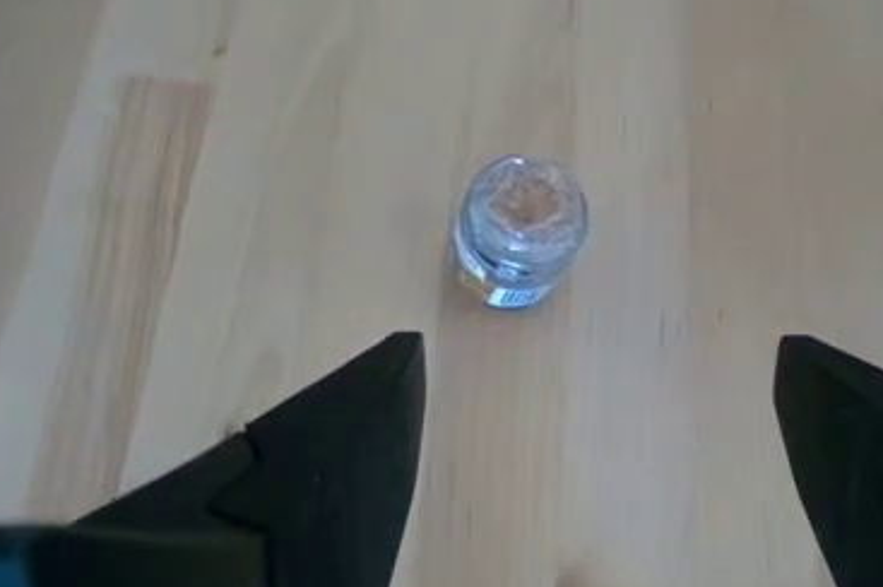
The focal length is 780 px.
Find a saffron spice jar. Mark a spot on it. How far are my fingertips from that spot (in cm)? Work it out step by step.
Where the fingertips would meet: at (609, 369), depth ≈ 10.9 cm
Saffron spice jar: at (520, 229), depth ≈ 23.8 cm
Ahead = object depth − fingertip depth = 23.8 − 10.9 = 12.9 cm
Right of the fingertips ≈ -1.5 cm
Down from the fingertips ≈ -2.1 cm
Distance = √(ahead² + right² + down²) = √(12.9² + (-1.5)² + (-2.1)²) = 13.2 cm
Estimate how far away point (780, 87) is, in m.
0.347
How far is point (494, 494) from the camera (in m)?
0.263
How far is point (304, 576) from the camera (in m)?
0.065
